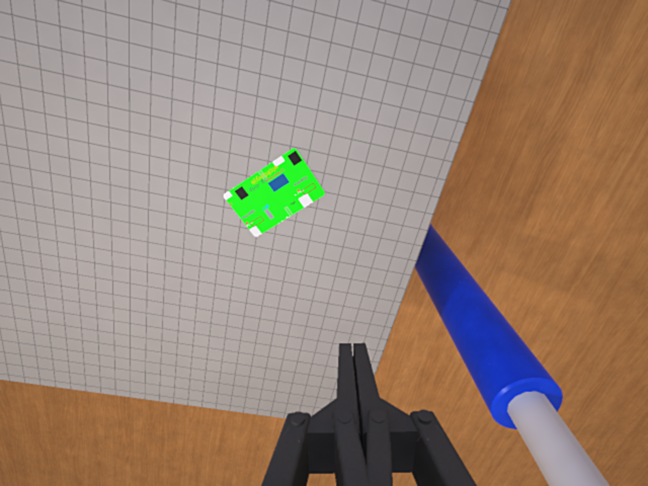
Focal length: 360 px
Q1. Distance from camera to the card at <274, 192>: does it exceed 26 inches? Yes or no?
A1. No

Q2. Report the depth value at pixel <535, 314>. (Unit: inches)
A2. 47.4 inches

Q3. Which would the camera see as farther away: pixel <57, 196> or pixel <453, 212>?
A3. Pixel <453, 212>

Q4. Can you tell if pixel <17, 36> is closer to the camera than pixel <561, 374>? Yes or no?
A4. Yes

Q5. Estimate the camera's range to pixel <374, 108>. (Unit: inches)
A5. 12.7 inches

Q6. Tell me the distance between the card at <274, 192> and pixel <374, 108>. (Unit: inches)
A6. 4.7 inches

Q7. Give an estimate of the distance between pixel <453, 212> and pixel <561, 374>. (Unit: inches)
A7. 31.6 inches

